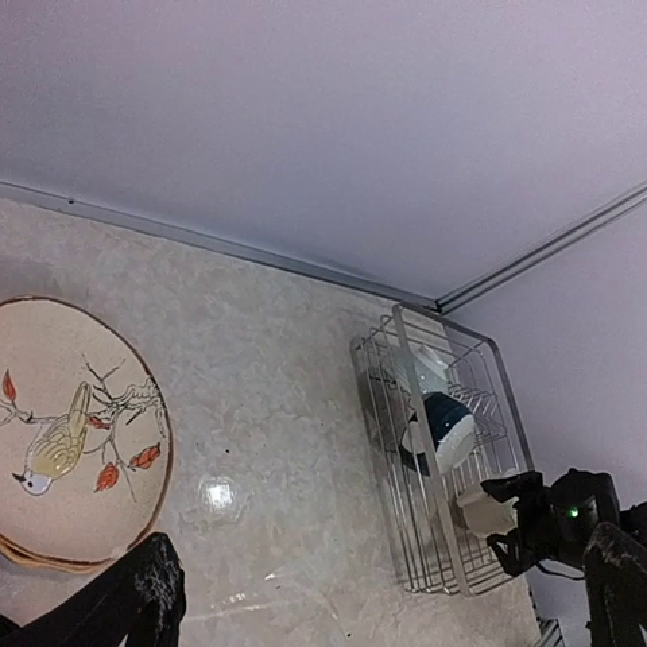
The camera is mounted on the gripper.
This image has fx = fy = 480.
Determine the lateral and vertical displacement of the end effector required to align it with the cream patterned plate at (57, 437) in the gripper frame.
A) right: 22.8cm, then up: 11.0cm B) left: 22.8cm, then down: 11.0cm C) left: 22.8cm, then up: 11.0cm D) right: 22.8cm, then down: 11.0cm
B) left: 22.8cm, then down: 11.0cm

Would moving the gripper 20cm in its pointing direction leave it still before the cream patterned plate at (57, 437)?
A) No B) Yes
A) No

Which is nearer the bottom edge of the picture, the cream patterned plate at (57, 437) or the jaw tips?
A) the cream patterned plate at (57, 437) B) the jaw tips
B) the jaw tips

